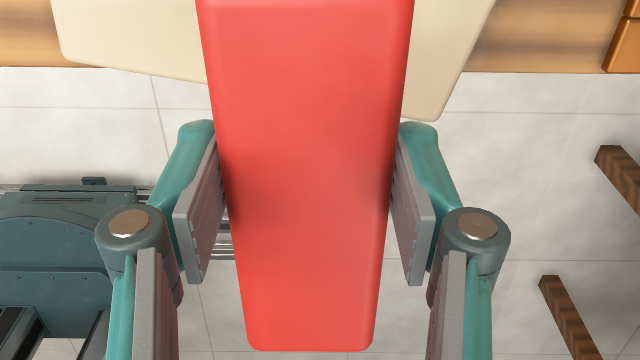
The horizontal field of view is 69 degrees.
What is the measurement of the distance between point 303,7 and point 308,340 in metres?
0.123

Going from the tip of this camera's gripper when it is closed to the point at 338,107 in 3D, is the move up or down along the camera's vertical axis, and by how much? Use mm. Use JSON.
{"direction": "up", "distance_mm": 17}

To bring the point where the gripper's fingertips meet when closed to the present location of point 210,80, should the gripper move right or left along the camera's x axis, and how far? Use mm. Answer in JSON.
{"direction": "left", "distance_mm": 23}

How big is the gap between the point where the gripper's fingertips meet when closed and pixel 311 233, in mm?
17

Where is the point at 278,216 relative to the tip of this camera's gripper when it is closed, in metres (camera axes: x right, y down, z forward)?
(-0.009, 0.011, 0.000)

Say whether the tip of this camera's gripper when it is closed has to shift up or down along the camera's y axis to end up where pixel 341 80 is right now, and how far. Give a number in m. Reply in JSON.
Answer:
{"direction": "up", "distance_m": 0.023}

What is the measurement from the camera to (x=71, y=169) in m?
1.203

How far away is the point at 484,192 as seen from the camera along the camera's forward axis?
1.246m

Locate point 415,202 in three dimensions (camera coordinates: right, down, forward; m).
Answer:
(0.023, 0.005, 0.110)

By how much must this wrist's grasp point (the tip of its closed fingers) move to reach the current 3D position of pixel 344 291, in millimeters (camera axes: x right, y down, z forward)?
(12, 38, 21)

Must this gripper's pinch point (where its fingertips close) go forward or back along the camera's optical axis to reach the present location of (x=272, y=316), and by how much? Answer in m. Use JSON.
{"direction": "forward", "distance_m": 0.029}

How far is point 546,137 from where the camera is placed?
114.1 cm

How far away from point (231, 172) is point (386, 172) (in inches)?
1.68

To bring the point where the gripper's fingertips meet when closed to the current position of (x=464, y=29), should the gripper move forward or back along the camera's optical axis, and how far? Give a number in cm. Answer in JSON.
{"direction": "forward", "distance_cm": 10.2}

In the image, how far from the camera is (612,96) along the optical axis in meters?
1.073

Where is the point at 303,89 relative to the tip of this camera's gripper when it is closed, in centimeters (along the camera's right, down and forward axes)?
(0.0, -2.1, -2.4)

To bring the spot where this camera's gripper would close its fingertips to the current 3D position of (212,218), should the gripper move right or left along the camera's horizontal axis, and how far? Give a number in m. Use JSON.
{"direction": "left", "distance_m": 0.025}

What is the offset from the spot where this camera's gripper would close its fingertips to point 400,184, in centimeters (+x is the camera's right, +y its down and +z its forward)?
(2.6, 0.2, -0.9)

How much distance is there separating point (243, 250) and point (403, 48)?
7.8 centimetres

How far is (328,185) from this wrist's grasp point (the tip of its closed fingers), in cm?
0.9
